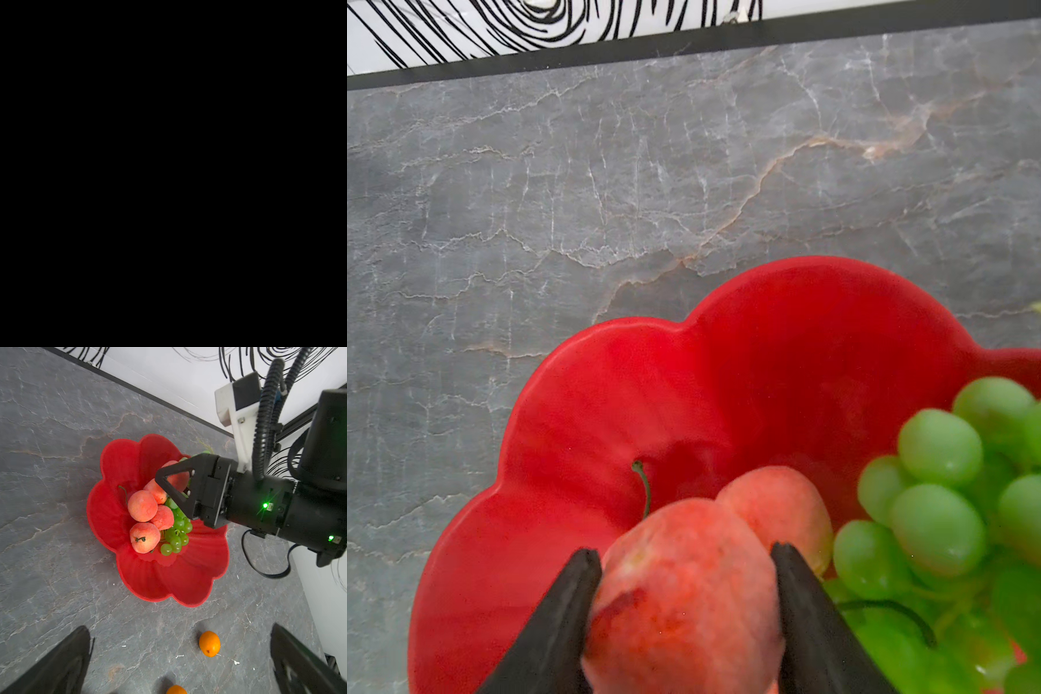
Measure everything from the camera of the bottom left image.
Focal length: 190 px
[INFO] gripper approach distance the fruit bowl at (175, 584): 15.5 cm
